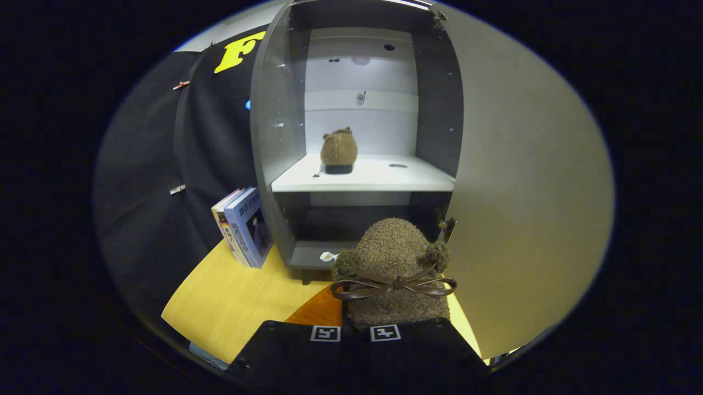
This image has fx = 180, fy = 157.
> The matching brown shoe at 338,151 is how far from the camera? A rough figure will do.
about 0.31 m
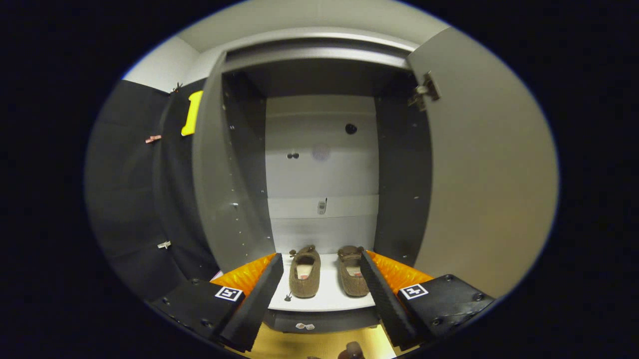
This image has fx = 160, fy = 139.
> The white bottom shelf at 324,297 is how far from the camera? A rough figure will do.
about 0.29 m
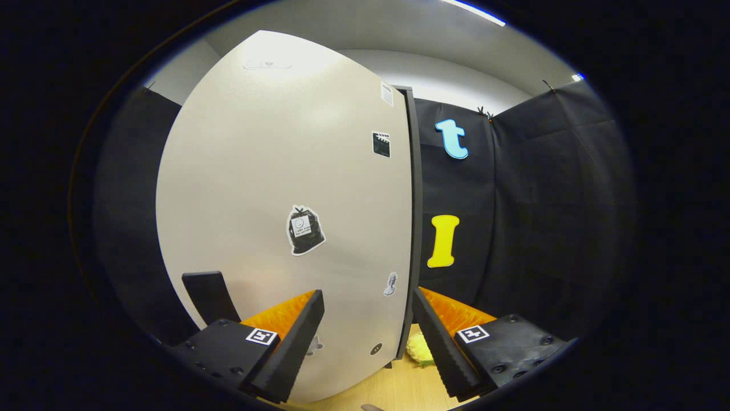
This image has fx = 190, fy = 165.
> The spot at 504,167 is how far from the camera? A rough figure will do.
about 0.81 m
